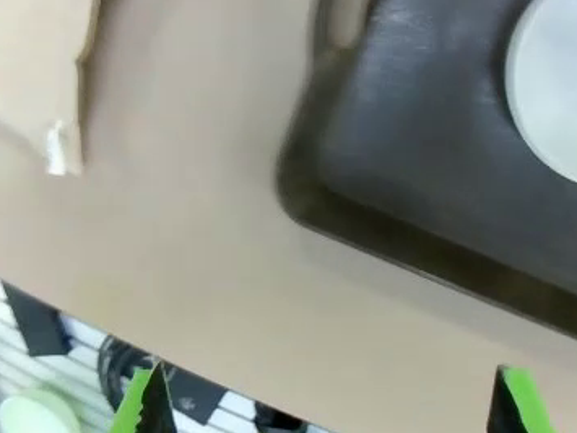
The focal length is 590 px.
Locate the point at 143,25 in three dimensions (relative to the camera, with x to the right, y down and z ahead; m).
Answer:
(-0.093, -0.121, 0.354)

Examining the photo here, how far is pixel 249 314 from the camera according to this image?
408 millimetres

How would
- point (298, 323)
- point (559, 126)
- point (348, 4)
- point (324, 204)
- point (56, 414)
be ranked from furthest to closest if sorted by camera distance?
point (56, 414)
point (298, 323)
point (324, 204)
point (348, 4)
point (559, 126)

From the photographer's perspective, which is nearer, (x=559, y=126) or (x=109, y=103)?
(x=559, y=126)

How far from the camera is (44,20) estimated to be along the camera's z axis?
0.35m

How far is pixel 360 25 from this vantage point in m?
0.33

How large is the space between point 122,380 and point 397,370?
14.18 inches

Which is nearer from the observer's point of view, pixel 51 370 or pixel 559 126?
pixel 559 126

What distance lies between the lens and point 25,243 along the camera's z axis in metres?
0.43

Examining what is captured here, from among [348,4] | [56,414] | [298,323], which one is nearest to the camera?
[348,4]

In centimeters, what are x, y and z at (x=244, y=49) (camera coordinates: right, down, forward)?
(-2.7, -10.1, 34.7)

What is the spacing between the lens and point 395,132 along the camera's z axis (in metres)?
0.34

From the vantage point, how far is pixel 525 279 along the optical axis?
0.35 meters

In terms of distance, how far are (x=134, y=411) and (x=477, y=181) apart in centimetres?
27.2

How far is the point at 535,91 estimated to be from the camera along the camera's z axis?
0.901 feet

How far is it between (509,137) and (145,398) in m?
0.27

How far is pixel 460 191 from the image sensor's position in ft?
1.13

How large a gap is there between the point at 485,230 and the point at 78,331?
476mm

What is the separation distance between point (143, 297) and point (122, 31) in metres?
0.19

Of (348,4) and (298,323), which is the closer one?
(348,4)

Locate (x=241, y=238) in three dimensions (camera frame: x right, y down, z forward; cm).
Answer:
(-3.1, 1.4, 38.9)

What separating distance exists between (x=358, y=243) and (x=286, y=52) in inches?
4.76

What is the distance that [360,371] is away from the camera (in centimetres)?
40.5
